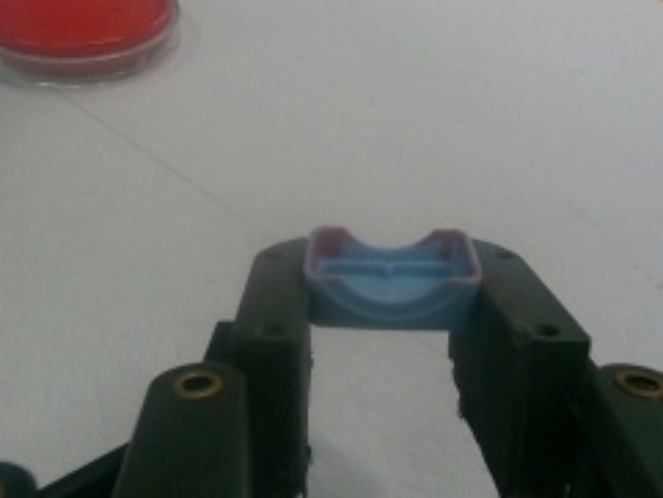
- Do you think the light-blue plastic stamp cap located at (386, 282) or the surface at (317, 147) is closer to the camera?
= light-blue plastic stamp cap located at (386, 282)
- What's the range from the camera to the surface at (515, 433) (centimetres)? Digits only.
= 6.6
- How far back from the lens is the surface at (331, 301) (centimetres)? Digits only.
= 7.9
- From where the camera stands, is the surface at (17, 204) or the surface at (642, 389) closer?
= surface at (642, 389)
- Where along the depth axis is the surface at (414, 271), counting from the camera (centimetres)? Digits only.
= 8.1
